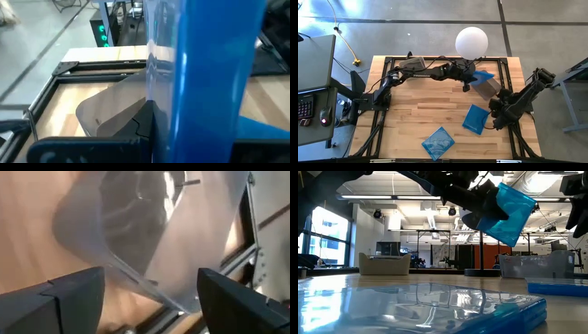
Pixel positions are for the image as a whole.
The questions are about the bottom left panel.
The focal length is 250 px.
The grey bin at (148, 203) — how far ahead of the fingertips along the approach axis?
18.5cm.

